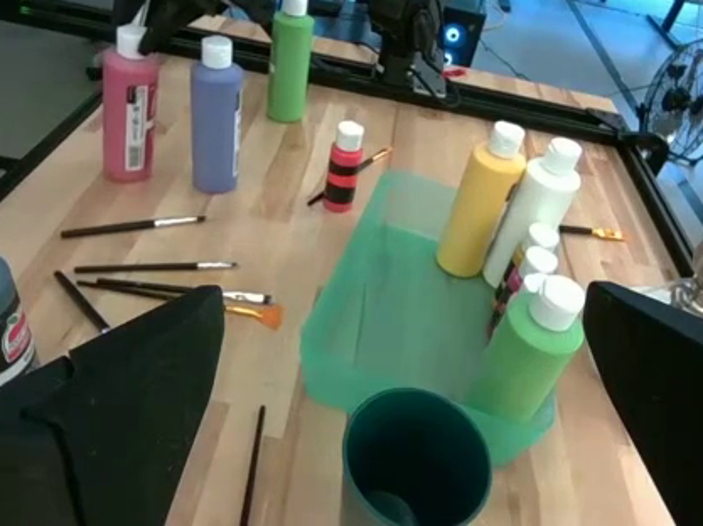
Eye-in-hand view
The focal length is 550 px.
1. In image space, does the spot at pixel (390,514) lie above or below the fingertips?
Below
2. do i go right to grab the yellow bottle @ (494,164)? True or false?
True
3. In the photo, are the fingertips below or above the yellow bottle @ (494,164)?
Below
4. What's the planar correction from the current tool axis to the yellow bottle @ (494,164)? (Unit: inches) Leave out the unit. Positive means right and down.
(3.9, 2.7)
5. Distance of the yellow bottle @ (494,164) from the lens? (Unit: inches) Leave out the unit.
18.7
